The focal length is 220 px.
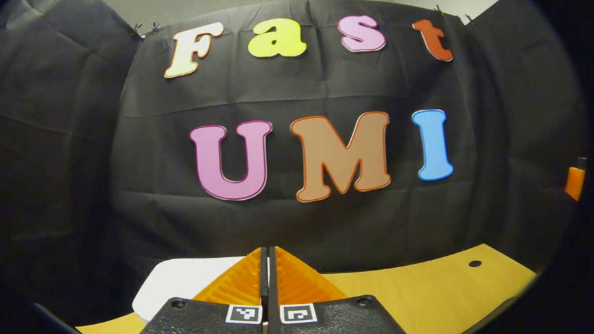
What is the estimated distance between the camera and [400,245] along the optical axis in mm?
653

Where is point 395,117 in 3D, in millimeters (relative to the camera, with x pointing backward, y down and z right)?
(-635, -175, 335)

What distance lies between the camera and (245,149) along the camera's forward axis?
67.6 centimetres

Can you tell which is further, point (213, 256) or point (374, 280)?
point (213, 256)

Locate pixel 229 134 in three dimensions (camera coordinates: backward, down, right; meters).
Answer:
(-0.675, -0.122, -0.225)

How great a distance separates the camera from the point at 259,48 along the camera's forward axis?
678mm

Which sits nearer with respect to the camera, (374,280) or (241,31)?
(374,280)

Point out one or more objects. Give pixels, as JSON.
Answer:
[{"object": "wooden table", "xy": [430, 291]}]

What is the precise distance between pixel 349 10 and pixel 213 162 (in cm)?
89.9

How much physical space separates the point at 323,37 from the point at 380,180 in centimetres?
62.7

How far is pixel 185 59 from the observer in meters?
0.683

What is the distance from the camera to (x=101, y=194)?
57.2 cm

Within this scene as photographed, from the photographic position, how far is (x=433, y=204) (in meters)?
0.631

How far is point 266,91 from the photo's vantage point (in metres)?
0.671

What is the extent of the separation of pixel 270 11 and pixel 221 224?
1.014m

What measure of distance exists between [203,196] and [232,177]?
14.0 centimetres

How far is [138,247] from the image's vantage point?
2.184ft
